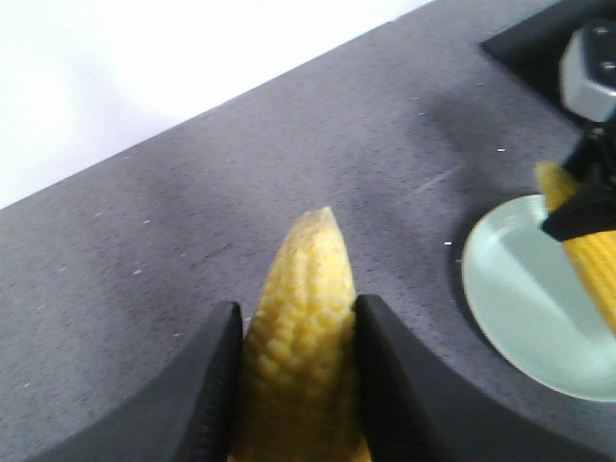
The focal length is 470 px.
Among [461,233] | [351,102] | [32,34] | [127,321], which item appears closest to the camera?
[32,34]

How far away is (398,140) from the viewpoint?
56.5 centimetres

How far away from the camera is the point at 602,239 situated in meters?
0.348

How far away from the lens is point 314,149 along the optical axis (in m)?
0.562

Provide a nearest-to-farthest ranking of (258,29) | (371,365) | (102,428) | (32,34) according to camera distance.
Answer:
(102,428)
(371,365)
(32,34)
(258,29)

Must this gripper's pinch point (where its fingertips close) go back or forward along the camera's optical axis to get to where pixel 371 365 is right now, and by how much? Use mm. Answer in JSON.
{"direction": "back", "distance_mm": 33}

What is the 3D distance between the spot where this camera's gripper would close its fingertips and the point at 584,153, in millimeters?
326

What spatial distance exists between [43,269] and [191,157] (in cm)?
19.6

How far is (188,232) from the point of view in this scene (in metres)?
0.511

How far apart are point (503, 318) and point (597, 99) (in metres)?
0.213

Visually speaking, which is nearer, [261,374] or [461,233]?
[261,374]

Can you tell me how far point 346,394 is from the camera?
0.076 meters

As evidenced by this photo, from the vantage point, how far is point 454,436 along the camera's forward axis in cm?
6.3

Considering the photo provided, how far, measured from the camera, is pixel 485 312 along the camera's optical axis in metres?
0.438

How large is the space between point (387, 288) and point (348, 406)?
40.3 centimetres

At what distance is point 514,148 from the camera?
0.554 metres

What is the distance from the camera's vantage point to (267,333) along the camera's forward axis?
0.098 metres

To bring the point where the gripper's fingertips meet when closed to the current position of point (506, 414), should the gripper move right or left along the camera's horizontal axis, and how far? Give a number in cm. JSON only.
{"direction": "right", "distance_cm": 2.9}

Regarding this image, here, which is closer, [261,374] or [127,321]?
[261,374]

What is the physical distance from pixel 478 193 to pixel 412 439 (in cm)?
49.8

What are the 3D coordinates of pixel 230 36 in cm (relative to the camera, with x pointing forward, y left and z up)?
(53.4, 7.7, 19.3)

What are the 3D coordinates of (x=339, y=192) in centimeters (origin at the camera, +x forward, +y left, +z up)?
(53.2, -4.4, 1.9)

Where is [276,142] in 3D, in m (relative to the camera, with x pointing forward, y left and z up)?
(0.569, 0.028, 0.079)

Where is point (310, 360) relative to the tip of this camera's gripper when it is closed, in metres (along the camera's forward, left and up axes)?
(-0.029, -0.002, 0.001)

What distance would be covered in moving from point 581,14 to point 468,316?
48.0 cm

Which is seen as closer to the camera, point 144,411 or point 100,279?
point 144,411

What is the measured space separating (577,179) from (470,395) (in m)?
0.348
